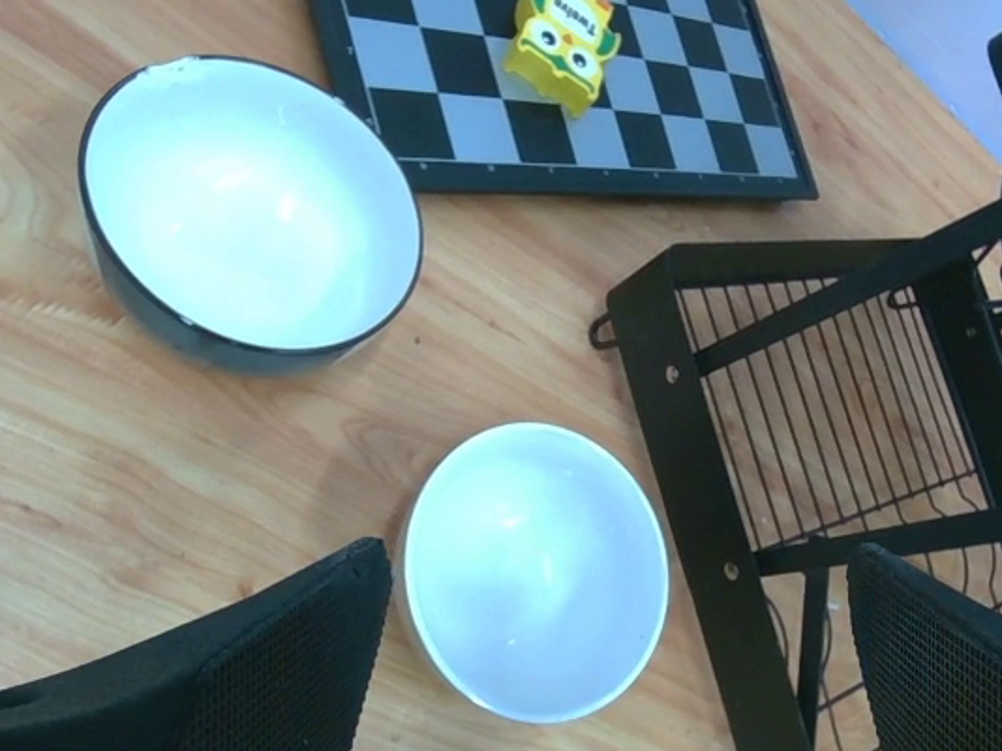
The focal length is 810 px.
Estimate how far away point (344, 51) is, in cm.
36.3
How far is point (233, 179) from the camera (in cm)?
30.8
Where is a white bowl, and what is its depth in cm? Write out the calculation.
Pixel: (254, 216)
Endpoints: (219, 56), (285, 365)
Size in pixels = √((285 - 219)² + (365 - 56)²) = 316 px
Real size ≈ 11.5 cm
Depth = focal length · real size / size in pixels = 810 · 11.5 / 316 = 29.5 cm
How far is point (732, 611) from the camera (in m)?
0.378
